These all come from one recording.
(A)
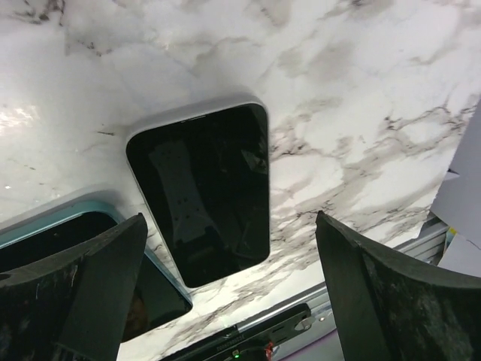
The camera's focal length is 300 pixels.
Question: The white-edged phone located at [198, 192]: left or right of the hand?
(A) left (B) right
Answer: (A) left

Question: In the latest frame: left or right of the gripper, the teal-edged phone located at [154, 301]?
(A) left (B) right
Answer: (A) left

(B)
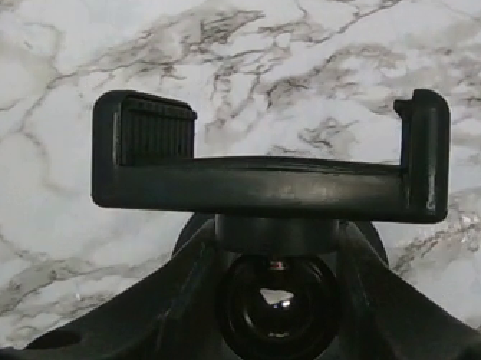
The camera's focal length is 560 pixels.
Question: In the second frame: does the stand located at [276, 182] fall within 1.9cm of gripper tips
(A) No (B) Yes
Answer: (A) No

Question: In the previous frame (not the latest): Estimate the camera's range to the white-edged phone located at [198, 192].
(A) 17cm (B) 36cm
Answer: (A) 17cm

